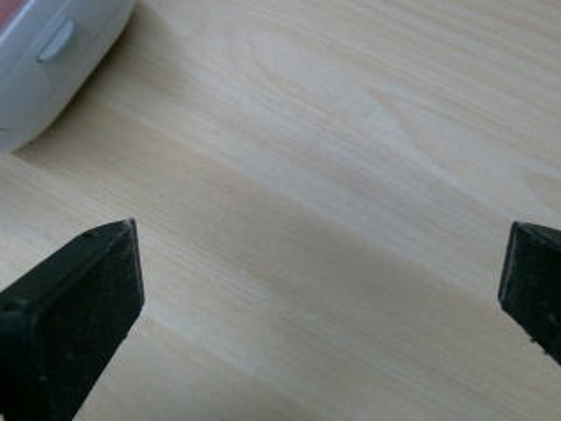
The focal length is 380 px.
Q: Camera distance of the dish at <21, 74> (centimetres)? Digits only.
A: 15.5
Q: Give me the depth of the surface at <383, 279>. Give it in centimetres. Digits only.
A: 18.0
Q: How far does the surface at <383, 279> sit from the dish at <21, 74> (centimetres)? Digits only.
A: 17.8
Q: Depth of the surface at <521, 28> from the viewer (centimetres)? Digits only.
A: 19.8
